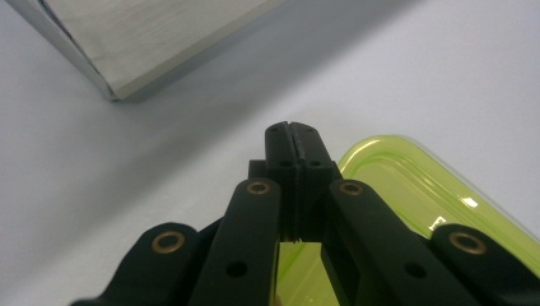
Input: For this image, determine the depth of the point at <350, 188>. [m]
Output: 0.079 m
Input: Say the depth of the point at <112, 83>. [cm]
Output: 13.2 cm
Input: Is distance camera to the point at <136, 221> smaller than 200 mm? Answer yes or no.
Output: Yes
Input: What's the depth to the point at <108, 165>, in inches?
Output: 5.2 in
